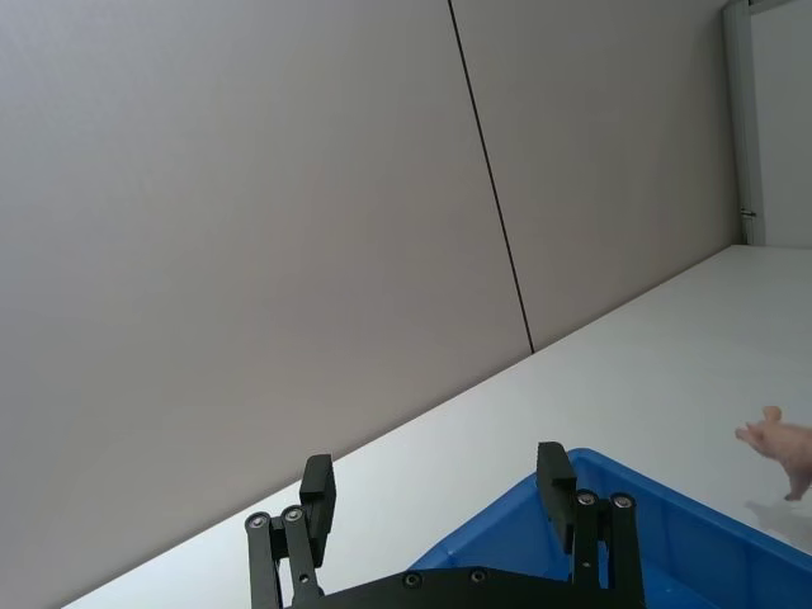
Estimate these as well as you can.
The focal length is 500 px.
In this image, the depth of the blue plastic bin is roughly 28.6cm.
